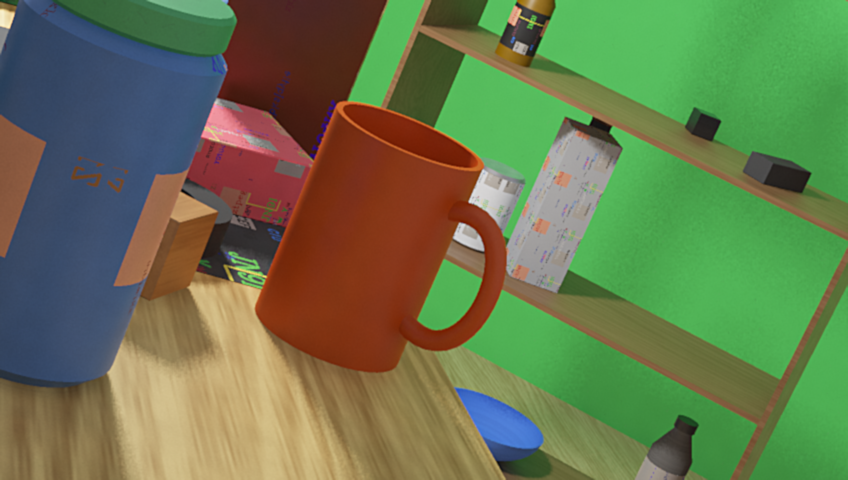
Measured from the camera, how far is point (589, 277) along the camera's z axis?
343.6 centimetres

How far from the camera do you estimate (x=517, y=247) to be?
2.242 metres

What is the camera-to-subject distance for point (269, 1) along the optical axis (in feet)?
3.280

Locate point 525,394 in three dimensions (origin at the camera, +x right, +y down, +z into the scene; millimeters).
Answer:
(201, 306, 3432)

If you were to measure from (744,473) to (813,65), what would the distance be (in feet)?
4.137

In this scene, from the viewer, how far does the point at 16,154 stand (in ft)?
1.995

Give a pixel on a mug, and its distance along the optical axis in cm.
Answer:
(377, 242), 76.5 cm

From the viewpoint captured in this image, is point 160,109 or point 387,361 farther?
point 387,361

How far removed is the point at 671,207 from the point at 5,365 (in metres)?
2.807

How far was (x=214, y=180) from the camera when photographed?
35.97 inches

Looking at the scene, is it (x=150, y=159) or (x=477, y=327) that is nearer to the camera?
(x=150, y=159)

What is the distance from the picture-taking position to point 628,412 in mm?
3439

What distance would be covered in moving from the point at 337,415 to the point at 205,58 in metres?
0.182

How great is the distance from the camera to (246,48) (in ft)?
3.306

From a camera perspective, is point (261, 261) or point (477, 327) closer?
point (477, 327)

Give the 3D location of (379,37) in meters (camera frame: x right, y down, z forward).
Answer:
(-0.091, -0.414, 3.538)

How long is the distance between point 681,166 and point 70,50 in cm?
281.7

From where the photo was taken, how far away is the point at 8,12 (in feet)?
3.742
